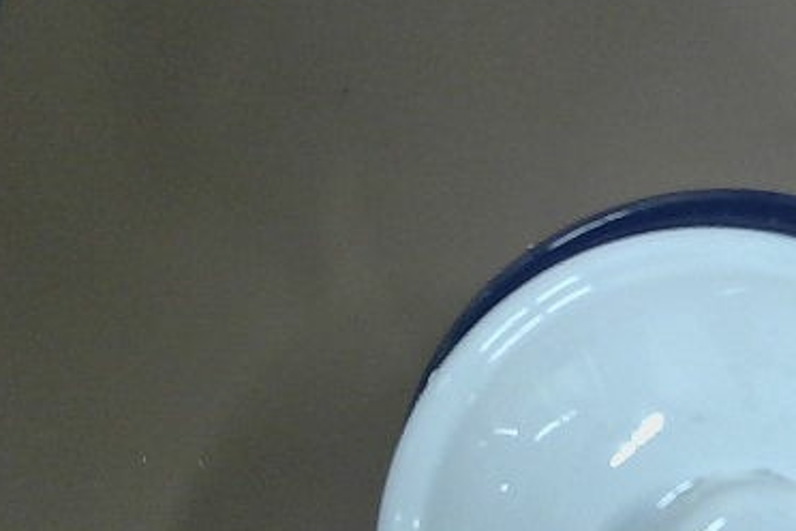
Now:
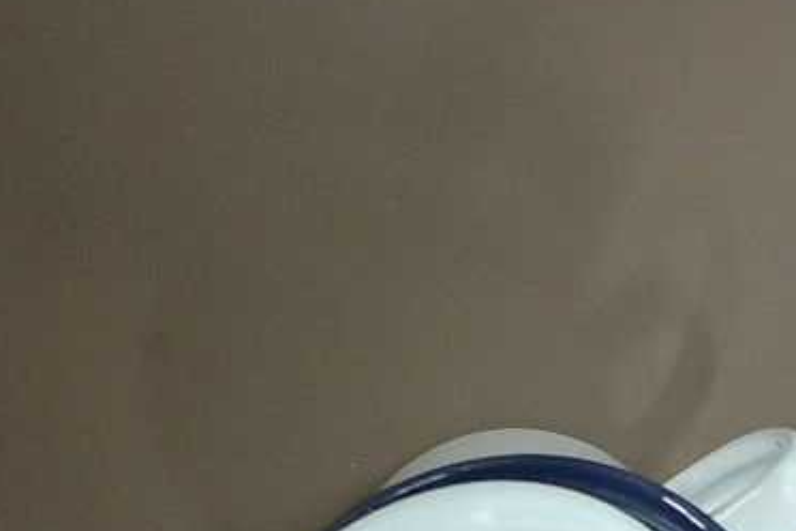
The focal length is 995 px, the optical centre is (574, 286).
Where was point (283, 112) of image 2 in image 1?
out of view
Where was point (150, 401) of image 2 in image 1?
[335, 154]
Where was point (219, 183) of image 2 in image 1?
out of view
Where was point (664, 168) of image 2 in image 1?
out of view
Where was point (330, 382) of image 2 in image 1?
[518, 150]
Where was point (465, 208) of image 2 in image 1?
out of view
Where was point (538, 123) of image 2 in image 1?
out of view
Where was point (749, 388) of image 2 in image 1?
out of view
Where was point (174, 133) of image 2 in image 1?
out of view
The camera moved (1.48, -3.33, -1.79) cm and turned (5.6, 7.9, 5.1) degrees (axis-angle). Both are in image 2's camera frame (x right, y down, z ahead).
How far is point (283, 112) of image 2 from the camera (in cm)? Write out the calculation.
Match in image 1: out of view, so can't triangulate
Estimated depth ≈ 27.2 cm
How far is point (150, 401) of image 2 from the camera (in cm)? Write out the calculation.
Match in image 1: (335, 154)
Lens distortion: small
Corrected for the turn = (335, 154) rotated by (-5.6, -7.9, -5.1) degrees = (179, 277)
Shift in y = 277 - 401 = -124 px
Pixels from centre = 277 - 286 = -9 px
Depth = (focal length · move down - pixels from centre · move ahead) / shift = (995 · (-3.33) - (-9) · (-1.79)) / (-124) = (-3313.35 - 16.11) / (-124) = -3329.46 / (-124) = 26.9 cm
